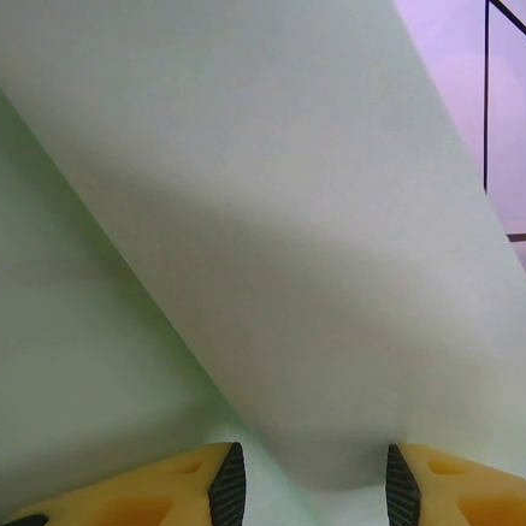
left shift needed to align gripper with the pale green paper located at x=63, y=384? Yes
